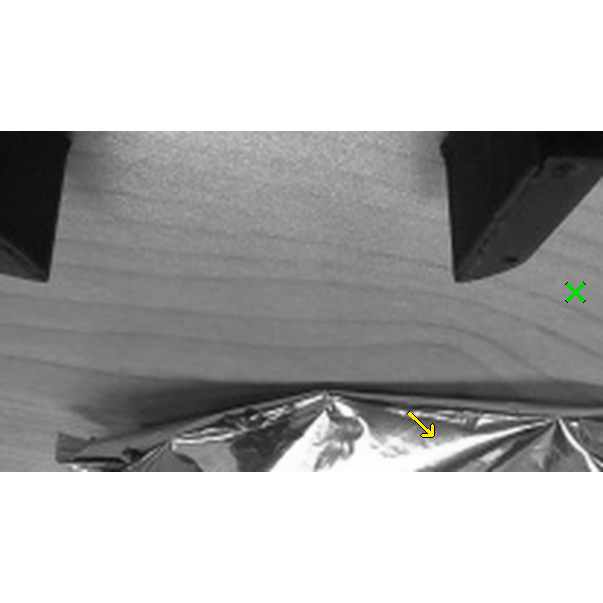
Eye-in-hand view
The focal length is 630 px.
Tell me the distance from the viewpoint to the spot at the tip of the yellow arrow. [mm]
133 mm.
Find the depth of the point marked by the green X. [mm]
119 mm.
